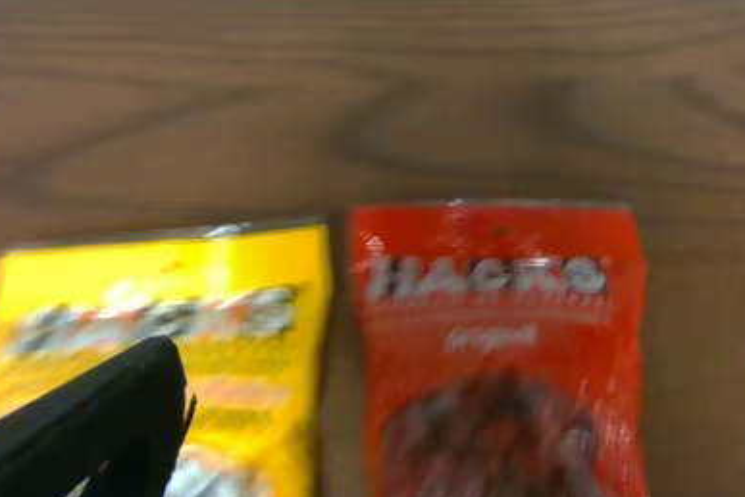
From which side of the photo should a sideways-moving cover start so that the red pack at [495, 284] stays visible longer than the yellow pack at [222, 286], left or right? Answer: left
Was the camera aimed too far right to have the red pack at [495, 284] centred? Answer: no
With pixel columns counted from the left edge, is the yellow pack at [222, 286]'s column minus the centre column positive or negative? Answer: negative
